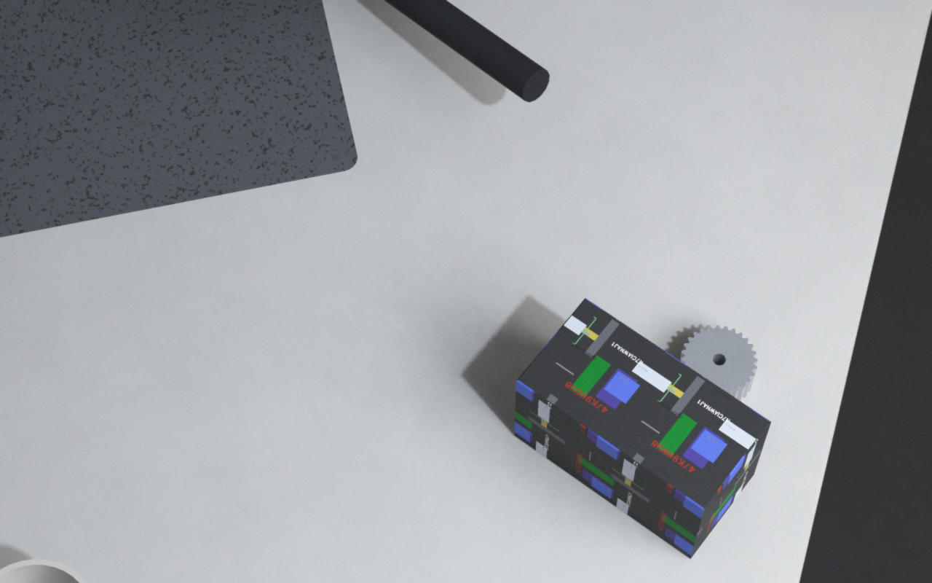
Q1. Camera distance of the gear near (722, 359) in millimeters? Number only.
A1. 1091

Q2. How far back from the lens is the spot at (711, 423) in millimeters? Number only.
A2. 1008

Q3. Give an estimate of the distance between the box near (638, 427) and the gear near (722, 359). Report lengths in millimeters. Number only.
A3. 105

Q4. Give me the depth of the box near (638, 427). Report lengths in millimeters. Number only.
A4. 1008

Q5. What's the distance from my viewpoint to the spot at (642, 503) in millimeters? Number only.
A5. 1036

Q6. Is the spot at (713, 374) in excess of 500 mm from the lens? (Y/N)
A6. Y

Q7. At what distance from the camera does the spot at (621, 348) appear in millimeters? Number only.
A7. 1029

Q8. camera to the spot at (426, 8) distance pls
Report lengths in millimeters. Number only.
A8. 1154

